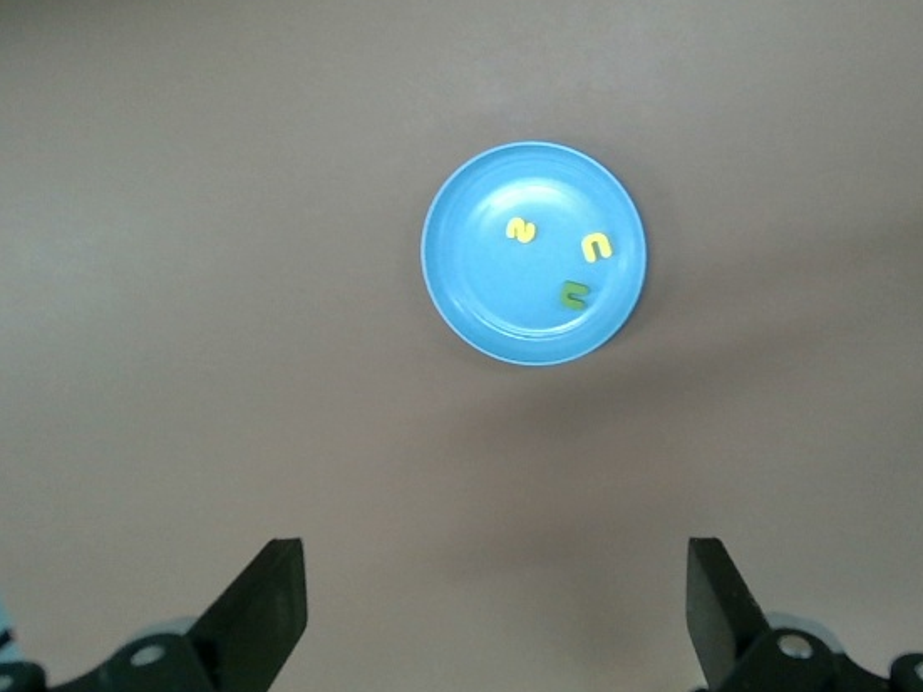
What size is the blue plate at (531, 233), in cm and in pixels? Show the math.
Actual span ≈ 19.6 cm
Edge pixels: (422, 253), (645, 253)
Apparent span = 645 - 422 = 223 px
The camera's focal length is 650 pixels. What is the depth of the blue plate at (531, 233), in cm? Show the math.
Distance = focal length * actual span / apparent span = 650 * 19.6 / 223 = 57.1 cm
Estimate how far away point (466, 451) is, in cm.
63.9
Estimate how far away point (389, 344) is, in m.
0.623
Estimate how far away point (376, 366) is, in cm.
62.9
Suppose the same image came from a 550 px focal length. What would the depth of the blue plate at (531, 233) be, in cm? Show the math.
Distance = focal length * actual span / apparent span = 550 * 19.6 / 223 = 48.3 cm
